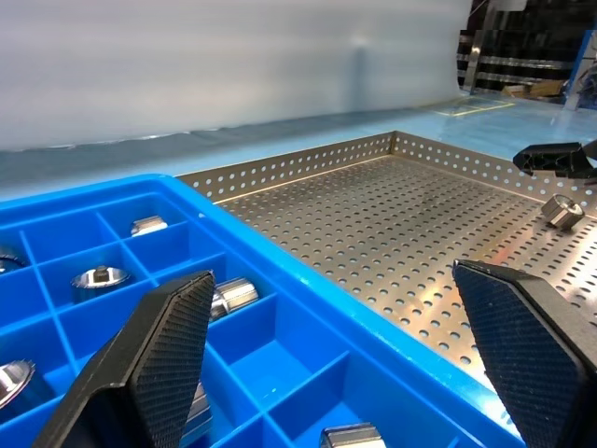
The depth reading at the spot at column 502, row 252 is thirty-five centimetres.
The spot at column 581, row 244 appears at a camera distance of thirty-seven centimetres.
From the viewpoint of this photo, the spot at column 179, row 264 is twenty-nine centimetres away.
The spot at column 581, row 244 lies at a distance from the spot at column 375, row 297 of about twenty-five centimetres.
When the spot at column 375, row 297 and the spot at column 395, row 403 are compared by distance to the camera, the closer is the spot at column 395, row 403.
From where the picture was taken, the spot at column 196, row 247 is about twenty-eight centimetres away.
